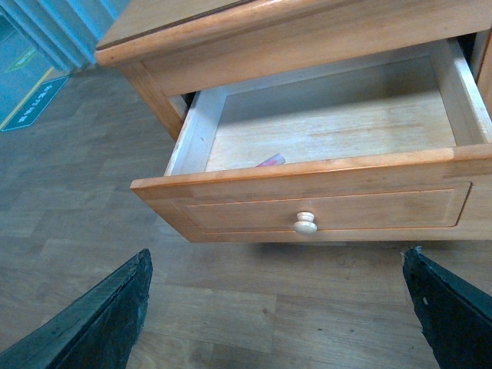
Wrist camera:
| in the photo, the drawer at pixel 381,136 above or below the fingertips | Above. |
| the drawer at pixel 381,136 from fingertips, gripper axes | 16.6 centimetres to the right, 6.9 centimetres down, 30.0 centimetres forward. |
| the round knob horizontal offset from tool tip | 5.1 centimetres to the right. |
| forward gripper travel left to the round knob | 17.6 centimetres. |
